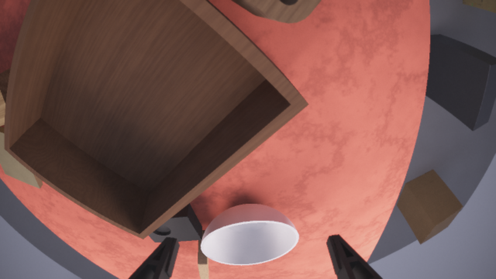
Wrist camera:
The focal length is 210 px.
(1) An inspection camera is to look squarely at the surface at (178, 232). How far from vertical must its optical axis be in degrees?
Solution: 0
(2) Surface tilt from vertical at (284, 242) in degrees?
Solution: 18
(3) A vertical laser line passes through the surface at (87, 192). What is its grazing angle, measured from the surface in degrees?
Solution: 0
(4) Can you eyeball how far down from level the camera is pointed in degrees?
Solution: 55
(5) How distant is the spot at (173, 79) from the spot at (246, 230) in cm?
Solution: 21.5
